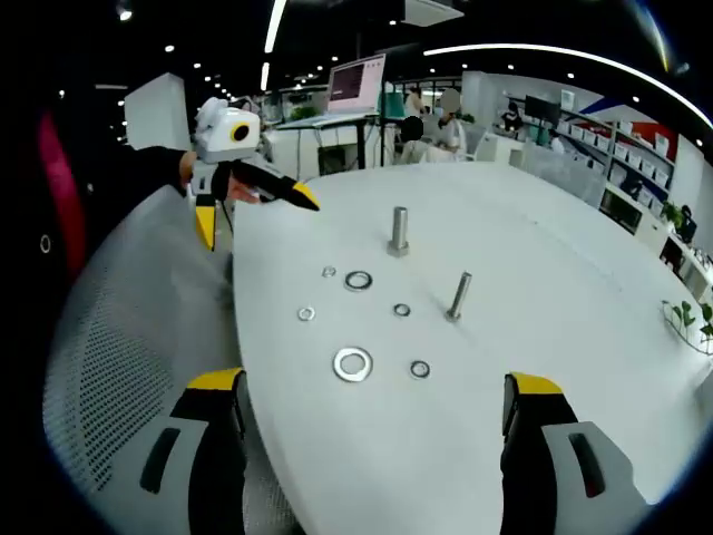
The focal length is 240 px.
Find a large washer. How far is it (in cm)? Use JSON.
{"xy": [358, 279], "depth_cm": 29.2}
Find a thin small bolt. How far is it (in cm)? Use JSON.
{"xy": [460, 295], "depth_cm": 21.4}
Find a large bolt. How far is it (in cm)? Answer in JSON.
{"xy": [397, 232], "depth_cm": 31.1}
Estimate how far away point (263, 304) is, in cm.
26.2
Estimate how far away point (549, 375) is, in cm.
17.3
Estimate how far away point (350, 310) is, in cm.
25.5
